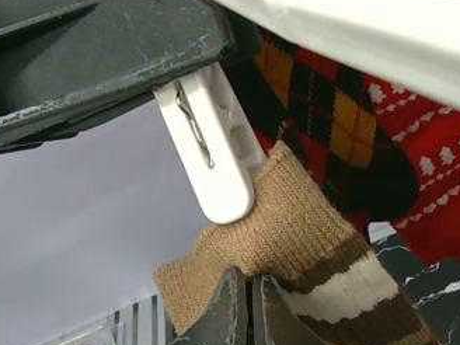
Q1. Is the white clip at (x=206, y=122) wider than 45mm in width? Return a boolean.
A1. false

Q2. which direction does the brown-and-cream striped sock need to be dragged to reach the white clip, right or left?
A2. left

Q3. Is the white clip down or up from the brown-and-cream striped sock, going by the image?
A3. up

